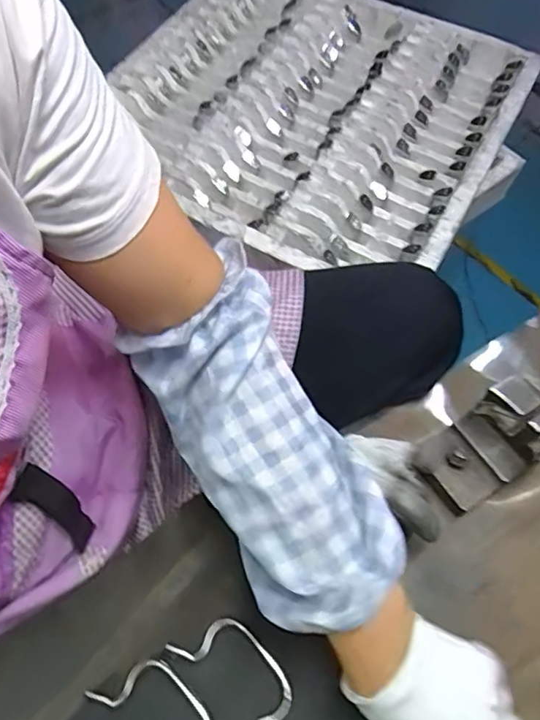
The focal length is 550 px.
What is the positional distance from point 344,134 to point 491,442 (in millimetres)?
479

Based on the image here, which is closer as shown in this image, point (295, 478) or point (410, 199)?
point (295, 478)

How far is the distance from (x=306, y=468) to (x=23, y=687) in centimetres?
27.3

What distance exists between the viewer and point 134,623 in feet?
1.38

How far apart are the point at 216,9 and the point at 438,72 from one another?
36.9 centimetres

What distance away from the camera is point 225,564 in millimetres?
442

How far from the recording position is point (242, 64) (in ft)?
2.74

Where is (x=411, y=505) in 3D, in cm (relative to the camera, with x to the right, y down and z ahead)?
(10.3, 10.6, 41.8)

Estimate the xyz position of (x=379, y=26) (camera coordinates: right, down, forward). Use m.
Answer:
(0.178, -0.543, 0.886)

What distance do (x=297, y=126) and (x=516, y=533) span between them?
60.7cm

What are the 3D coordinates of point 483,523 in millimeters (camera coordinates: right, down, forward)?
(175, 134, 476)

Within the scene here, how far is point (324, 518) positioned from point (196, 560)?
0.15 meters

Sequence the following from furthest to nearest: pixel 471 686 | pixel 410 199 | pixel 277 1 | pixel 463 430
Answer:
pixel 277 1 → pixel 410 199 → pixel 463 430 → pixel 471 686

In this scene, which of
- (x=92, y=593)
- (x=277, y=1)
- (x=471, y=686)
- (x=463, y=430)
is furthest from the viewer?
(x=277, y=1)

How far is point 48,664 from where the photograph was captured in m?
0.41

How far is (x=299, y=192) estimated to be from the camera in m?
0.71

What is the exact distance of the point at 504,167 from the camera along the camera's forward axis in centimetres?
86.9

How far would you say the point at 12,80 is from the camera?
211mm

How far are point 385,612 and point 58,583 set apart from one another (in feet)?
0.80

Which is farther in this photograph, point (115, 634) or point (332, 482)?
point (115, 634)

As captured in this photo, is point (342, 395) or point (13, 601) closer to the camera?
point (13, 601)

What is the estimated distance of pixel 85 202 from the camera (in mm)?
264

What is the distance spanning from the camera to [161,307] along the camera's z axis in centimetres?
34.0
